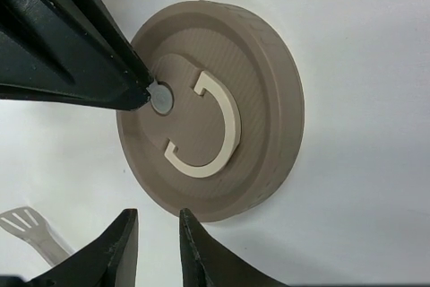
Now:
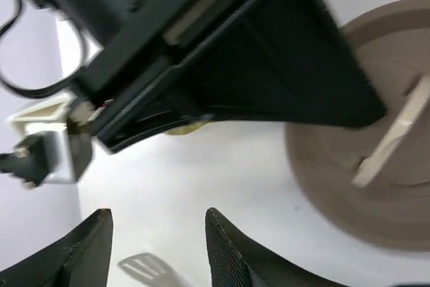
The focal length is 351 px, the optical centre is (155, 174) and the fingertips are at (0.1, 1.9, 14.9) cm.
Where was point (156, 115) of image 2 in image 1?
out of view
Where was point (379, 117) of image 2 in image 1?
[143, 103]
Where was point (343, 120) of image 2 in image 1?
[111, 103]
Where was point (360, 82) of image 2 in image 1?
[117, 69]
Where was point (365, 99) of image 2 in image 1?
[124, 85]
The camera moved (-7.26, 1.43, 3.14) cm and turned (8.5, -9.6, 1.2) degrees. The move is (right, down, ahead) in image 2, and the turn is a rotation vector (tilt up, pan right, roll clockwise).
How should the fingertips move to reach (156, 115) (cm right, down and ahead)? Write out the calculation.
In image 1: out of view, so can't triangulate
Depth by eye ≈ 15.7 cm
Right of the camera = (x − centre x) × depth / focal length = (156 − 155) × 15.7 / 351 = 0.0 cm
Down from the camera = (y − centre y) × depth / focal length = (115 − 174) × 15.7 / 351 = -2.6 cm
From the fingertips = (right, down, depth) − fingertips = (0.0, -2.6, 15.7) − (0.1, 1.9, 14.9) = (-0.1, -4.5, 0.8) cm
Between the fingers? no
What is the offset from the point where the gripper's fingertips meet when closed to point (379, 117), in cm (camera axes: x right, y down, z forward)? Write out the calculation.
In image 1: (143, 103)
Lens distortion: small
With the camera's turn undone = (143, 103) rotated by (-8.5, 9.6, -1.2) degrees = (201, 155)
Parallax in x = 201 − 379 = -178 px
Pixels from centre = 201 − 155 = 46 px
Depth = (focal length × move right − pixels from centre × move ahead) / parallax = (351 × (-7.26) − 46 × 3.14) / (-178) = (-2548.26 − 144.44) / (-178) = -2692.7 / (-178) = 15.1 cm
Right of the camera ≈ 9.8 cm
Down from the camera ≈ -2.5 cm
From the fingertips = (right, down, depth) − fingertips = (9.8, -2.5, 15.1) − (0.1, 1.9, 14.9) = (9.7, -4.4, 0.2) cm
Between the fingers? no
